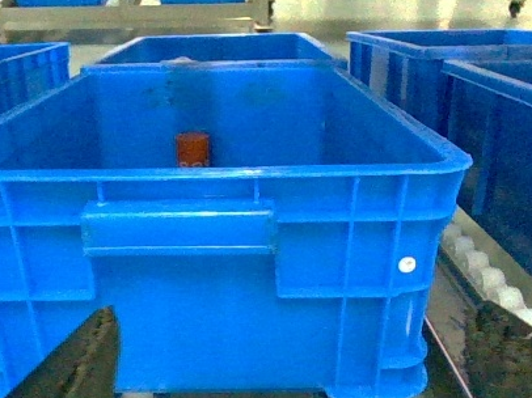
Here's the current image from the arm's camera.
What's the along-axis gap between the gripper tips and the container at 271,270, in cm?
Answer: It's 17cm.
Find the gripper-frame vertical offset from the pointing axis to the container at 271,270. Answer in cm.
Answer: Move the gripper 9cm down.
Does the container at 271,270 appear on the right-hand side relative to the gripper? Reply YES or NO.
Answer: YES.
